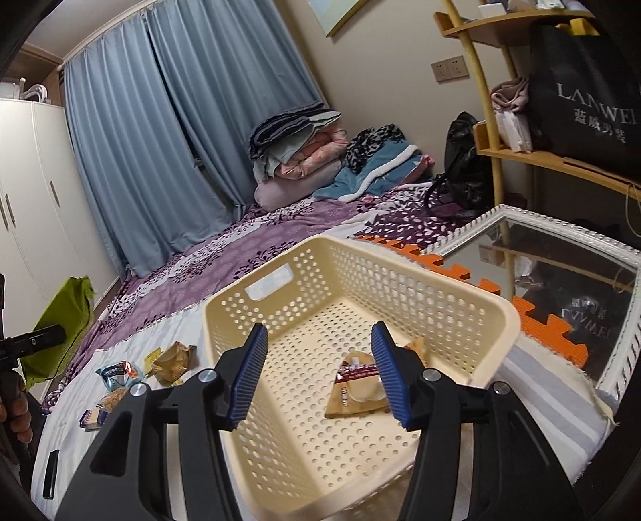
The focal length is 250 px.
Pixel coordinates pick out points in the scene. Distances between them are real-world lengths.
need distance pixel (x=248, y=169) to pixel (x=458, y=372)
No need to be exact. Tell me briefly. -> Estimated: 1.69 m.
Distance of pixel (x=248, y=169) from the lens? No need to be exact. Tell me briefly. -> The camera is 1.57 m from pixel (x=248, y=169).
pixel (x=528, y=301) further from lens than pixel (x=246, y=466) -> Yes
